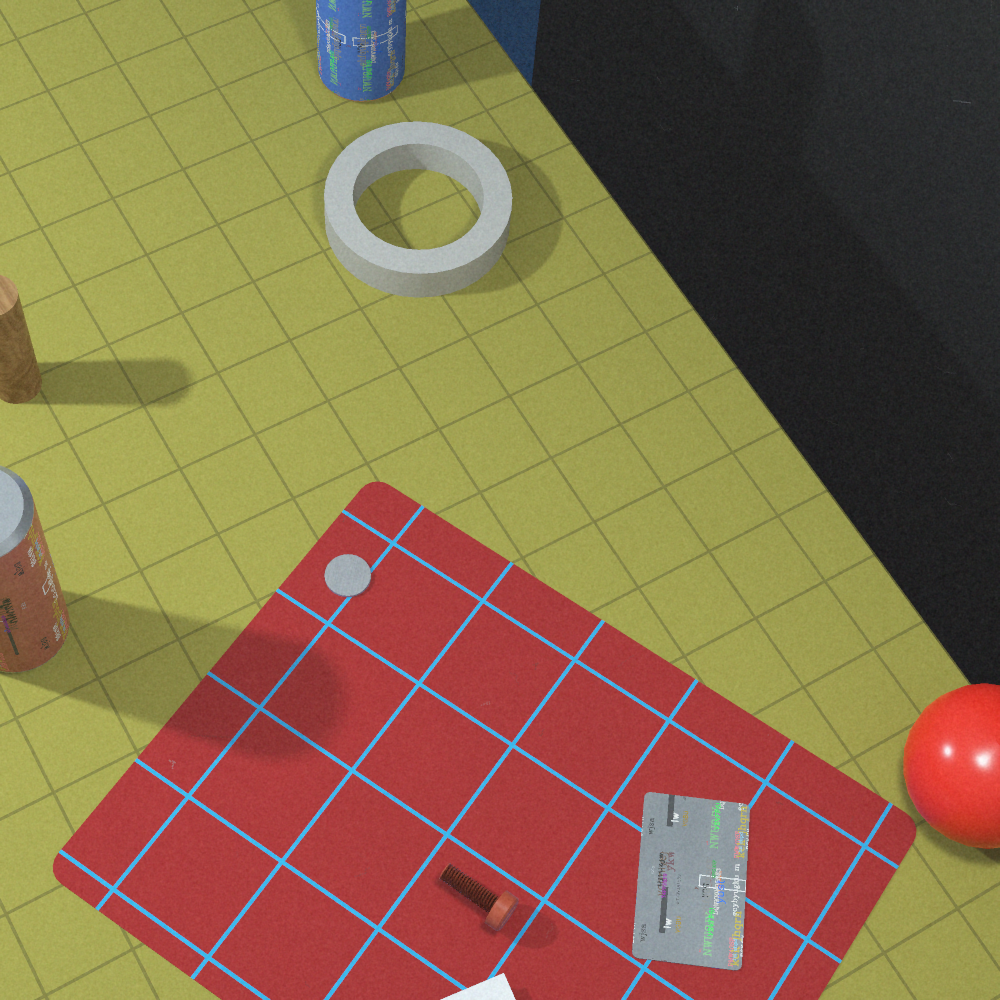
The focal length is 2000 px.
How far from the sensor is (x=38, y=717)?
1.02m

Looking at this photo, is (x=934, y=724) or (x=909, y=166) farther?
(x=909, y=166)

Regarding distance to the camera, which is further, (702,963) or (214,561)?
(214,561)

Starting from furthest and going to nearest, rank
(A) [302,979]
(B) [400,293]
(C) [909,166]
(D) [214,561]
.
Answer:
1. (C) [909,166]
2. (B) [400,293]
3. (D) [214,561]
4. (A) [302,979]

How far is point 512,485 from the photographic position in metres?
1.10

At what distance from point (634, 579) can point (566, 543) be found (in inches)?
1.65

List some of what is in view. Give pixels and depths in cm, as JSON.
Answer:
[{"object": "card", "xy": [691, 881], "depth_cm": 99.4}]

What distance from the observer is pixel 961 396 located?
4.501 feet

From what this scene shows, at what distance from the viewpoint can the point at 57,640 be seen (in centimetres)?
102.1

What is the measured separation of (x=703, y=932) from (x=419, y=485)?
0.29m

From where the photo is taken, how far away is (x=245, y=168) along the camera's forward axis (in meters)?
1.19

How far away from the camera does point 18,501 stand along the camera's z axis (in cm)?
92.4

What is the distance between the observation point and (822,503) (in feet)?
3.62

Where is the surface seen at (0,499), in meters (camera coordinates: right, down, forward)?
(-0.231, 0.000, 0.924)

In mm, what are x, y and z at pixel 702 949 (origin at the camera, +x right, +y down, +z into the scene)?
(99, 220, 978)

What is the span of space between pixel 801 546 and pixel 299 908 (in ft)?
1.10

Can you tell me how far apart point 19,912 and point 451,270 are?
16.65 inches

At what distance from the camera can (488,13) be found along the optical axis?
249.2 centimetres
